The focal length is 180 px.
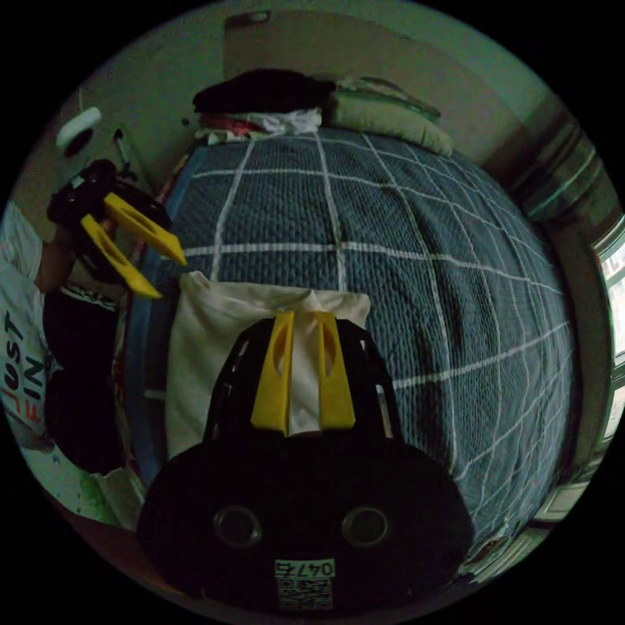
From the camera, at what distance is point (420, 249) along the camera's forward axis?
0.282m

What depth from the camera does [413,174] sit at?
1.218ft

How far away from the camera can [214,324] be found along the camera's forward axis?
7.93 inches

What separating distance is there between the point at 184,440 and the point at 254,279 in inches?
8.88

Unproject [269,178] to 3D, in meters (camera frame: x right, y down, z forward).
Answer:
(-0.078, -0.264, 0.284)

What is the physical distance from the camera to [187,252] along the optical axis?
0.736ft

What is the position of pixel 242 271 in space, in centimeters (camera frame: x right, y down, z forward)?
(-9.1, -6.1, 23.0)

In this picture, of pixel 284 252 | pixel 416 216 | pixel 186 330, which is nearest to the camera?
pixel 186 330

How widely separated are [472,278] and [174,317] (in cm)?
53.0

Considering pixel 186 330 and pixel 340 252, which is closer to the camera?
pixel 186 330

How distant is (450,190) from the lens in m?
0.386

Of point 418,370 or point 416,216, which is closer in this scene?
point 418,370

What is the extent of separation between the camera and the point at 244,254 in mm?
236

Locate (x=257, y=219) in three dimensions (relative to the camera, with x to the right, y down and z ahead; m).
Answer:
(-0.082, -0.150, 0.252)

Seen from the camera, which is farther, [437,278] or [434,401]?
[437,278]

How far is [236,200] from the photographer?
0.259m

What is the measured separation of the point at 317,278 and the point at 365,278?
71 millimetres

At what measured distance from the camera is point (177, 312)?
201 mm

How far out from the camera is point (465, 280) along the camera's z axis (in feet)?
0.930

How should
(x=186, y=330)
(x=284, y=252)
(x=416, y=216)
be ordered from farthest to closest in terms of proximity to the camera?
(x=416, y=216) > (x=284, y=252) > (x=186, y=330)

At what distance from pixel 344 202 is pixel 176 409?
40.3 centimetres

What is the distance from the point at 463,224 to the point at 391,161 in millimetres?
263

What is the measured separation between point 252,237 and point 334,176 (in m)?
0.227
